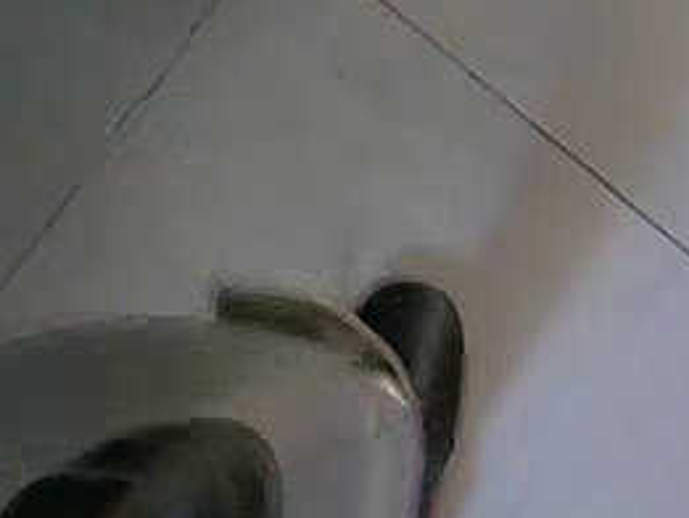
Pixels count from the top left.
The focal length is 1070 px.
Operator: What distance is the spot at x=510, y=249 from the camera at (cm)? Just the number.
Robot: 60.4
Operator: What distance is the spot at x=492, y=244 from the camera at (cm)? Just the number.
Robot: 60.6
Operator: What distance is the spot at x=471, y=373 from the camera at (cm)? Just the number.
Robot: 60.7
Operator: What distance is the spot at x=450, y=416 from the camera at (cm)? Just the number.
Robot: 60.9
Operator: What distance is the spot at x=685, y=405 from the camera at (cm)? Just the number.
Robot: 58.3
Operator: What distance is the spot at x=281, y=38 from the camera at (cm)? Just the number.
Robot: 62.8
Operator: How far back from the lens is the spot at x=537, y=77 (cm)? Just the number.
Robot: 60.1
Operator: How far does the spot at x=281, y=38 sit from the spot at x=450, y=416 (cm)? Just the number.
Robot: 23.1
